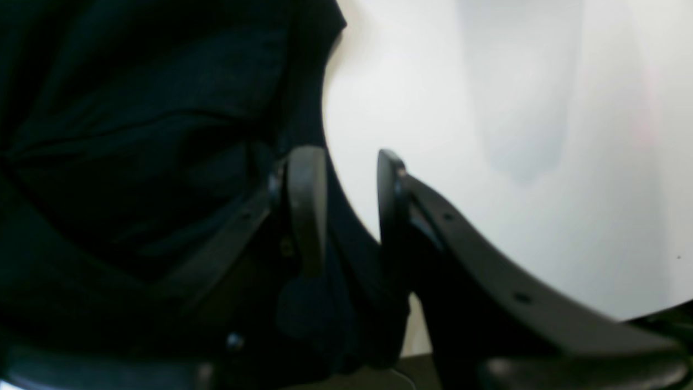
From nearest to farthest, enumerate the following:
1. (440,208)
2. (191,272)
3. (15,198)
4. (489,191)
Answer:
(191,272) → (440,208) → (15,198) → (489,191)

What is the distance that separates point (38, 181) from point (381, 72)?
181mm

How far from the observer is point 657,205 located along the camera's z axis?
20.6 centimetres

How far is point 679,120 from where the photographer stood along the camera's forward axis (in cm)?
22.0

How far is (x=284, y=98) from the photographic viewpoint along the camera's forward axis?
0.505ft

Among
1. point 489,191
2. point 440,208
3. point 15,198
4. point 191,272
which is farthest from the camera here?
point 489,191

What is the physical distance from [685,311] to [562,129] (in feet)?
0.481

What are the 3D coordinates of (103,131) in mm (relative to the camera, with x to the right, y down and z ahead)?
(-113, -30, 142)

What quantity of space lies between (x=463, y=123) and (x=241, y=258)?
0.543 feet

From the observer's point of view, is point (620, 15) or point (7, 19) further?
point (620, 15)

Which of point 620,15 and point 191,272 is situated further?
point 620,15

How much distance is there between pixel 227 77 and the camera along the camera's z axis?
14.9 centimetres

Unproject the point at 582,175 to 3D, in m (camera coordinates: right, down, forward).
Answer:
(0.157, -0.013, 0.199)

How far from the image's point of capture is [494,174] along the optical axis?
18.8 centimetres

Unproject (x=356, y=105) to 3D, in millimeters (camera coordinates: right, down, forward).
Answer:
(6, -53, 179)

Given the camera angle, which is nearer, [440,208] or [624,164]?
[440,208]

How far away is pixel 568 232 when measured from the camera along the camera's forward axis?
7.54 inches

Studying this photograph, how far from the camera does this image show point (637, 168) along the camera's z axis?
8.17 inches

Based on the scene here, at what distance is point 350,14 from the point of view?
7.33 inches

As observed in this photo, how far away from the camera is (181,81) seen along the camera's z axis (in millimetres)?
149

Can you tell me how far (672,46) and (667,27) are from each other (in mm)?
16

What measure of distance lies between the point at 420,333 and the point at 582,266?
12.1 centimetres

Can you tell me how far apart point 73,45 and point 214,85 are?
68mm
